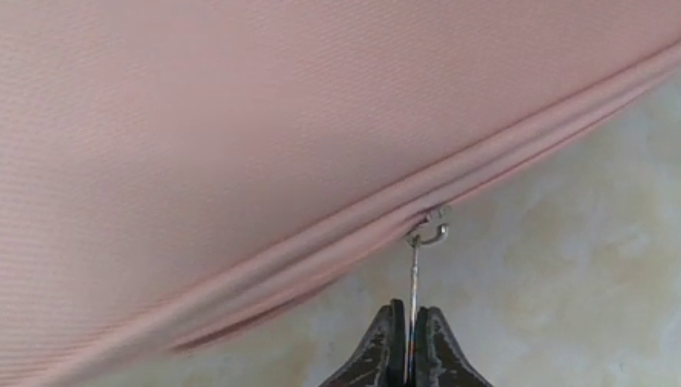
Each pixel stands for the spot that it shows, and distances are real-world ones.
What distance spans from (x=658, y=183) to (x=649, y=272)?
0.122 ft

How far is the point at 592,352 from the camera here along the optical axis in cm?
25.7

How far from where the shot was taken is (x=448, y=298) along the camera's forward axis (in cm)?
24.3

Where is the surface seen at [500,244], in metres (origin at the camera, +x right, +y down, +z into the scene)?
(0.061, 0.020, 0.246)

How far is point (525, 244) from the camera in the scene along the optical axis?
24.9 centimetres

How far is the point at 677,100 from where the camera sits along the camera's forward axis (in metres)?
0.26

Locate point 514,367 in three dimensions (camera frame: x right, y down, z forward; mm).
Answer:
(68, 68, 250)

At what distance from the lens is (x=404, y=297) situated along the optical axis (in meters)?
0.24

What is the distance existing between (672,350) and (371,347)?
0.677ft

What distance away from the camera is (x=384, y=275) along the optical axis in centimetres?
23.8

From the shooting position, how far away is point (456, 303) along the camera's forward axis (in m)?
0.24

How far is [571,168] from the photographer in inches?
9.88

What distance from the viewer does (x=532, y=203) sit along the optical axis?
0.25 metres

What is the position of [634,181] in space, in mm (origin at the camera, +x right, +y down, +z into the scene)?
(119, -5, 257)
